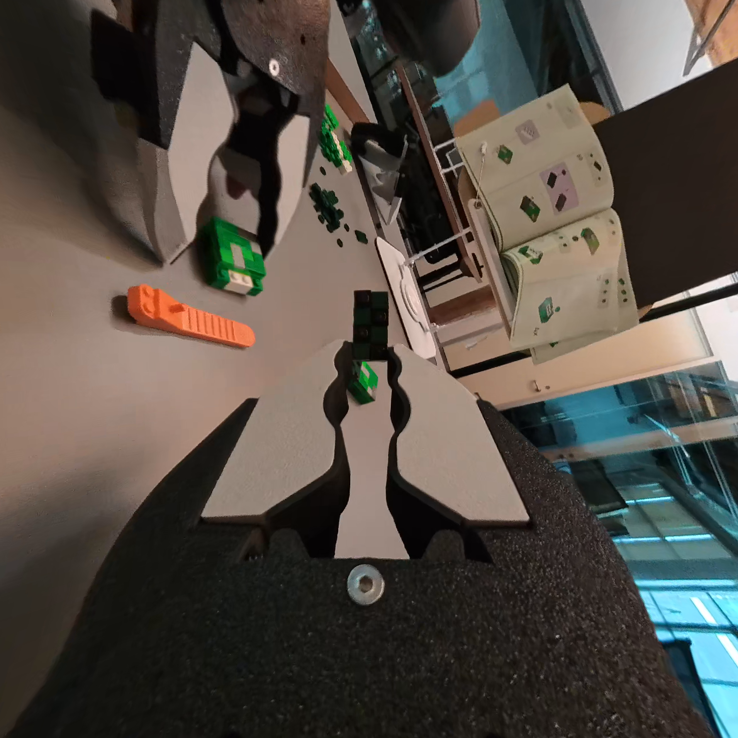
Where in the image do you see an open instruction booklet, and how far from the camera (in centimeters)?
[560,223], 47.4 centimeters

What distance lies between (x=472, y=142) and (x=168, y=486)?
23.56 inches

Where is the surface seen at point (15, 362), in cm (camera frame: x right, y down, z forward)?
(-12.3, -0.2, 10.9)

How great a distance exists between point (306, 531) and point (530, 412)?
424.0 centimetres

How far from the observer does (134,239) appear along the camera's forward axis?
0.161 metres

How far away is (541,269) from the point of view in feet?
1.478

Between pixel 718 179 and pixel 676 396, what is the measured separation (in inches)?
155.84

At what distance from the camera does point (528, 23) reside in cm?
353.4

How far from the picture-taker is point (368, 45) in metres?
4.111

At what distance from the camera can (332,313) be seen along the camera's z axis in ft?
1.054

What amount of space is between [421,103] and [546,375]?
12.660 feet

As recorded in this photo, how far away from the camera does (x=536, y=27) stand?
349.9 cm

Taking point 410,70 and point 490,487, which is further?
point 410,70

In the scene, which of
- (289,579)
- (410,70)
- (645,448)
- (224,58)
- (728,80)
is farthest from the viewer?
(410,70)

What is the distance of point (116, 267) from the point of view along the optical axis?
0.149 metres

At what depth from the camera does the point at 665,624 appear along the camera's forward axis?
12.914 ft

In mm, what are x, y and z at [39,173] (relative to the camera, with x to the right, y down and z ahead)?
(-140, -83, 133)

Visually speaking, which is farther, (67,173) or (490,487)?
(67,173)
